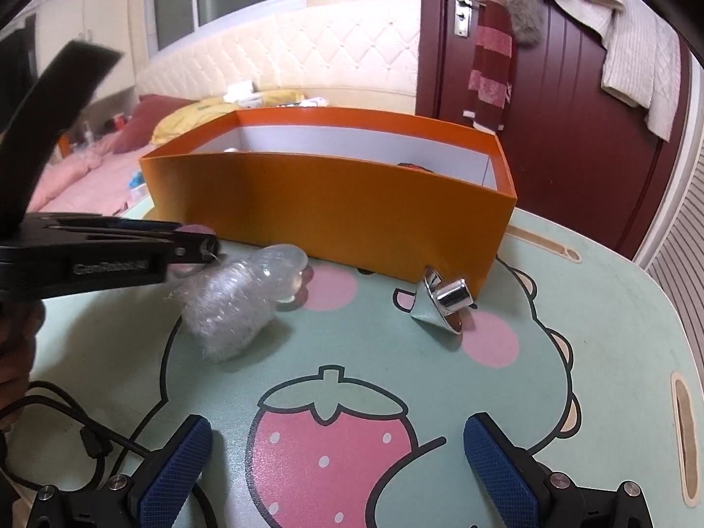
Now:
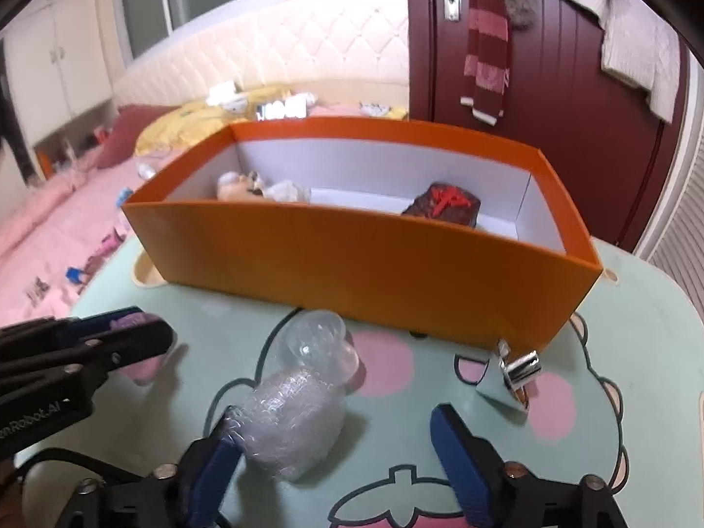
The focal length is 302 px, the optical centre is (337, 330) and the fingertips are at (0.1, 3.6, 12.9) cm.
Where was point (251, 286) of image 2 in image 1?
[234, 227]
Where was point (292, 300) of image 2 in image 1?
[266, 240]
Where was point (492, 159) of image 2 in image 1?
[458, 145]
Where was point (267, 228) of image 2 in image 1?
[253, 173]
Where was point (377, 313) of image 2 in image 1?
[333, 251]
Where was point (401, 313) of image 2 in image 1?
[353, 250]
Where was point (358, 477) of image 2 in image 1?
[290, 371]
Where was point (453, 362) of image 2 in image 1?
[393, 294]
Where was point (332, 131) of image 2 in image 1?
[324, 119]
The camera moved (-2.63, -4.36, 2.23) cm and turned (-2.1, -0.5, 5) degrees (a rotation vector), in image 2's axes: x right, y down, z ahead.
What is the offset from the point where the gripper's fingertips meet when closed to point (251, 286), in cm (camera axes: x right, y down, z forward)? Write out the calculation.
In image 1: (234, 227)
Lens distortion: too large to triangulate
Depth ≈ 15.8 cm
Right of the camera ≈ -4.7 cm
Down from the camera ≈ -2.4 cm
From the fingertips = (right, down, depth) − fingertips = (-4.7, -2.4, 15.8) − (0.1, 3.6, 12.9) = (-4.8, -6.0, 2.9) cm
Is that point where the fingertips would close? no
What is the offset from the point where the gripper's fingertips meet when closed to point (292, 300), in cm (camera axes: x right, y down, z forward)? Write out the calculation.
In image 1: (266, 240)
Lens distortion: too large to triangulate
Depth ≈ 15.7 cm
Right of the camera = (x − centre x) × depth ÷ focal length = (292 − 337) × 15.7 ÷ 302 = -2.3 cm
Down from the camera = (y − centre y) × depth ÷ focal length = (300 − 330) × 15.7 ÷ 302 = -1.6 cm
From the fingertips = (right, down, depth) − fingertips = (-2.3, -1.6, 15.7) − (0.1, 3.6, 12.9) = (-2.4, -5.2, 2.8) cm
Is that point where the fingertips would close? no
